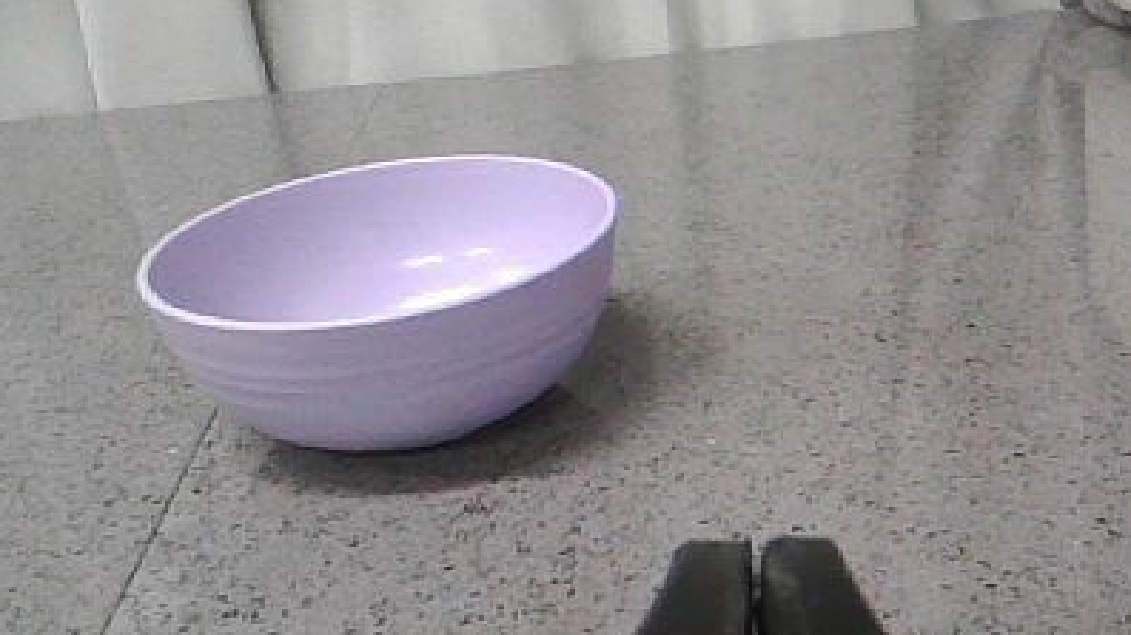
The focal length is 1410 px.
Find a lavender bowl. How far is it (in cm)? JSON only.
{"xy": [277, 291], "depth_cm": 44.6}
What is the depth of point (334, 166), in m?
0.677
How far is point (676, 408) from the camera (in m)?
0.419
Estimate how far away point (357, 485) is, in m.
0.391
